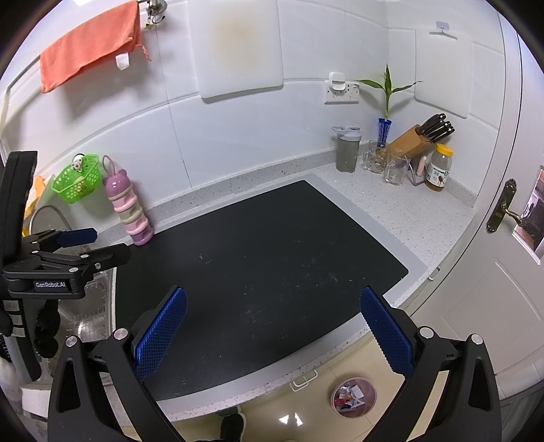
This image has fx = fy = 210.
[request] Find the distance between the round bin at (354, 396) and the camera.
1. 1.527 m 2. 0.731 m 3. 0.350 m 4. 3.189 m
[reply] 2
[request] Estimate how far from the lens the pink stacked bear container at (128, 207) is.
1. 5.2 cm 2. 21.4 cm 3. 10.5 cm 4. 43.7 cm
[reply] 4
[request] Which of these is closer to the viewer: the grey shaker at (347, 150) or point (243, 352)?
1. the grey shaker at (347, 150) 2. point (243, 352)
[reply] 2
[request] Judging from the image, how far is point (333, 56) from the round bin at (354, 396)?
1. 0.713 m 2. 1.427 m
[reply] 2
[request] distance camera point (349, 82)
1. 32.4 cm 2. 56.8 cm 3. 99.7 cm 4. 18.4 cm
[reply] 2
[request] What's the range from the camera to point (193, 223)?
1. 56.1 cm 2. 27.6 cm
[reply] 1
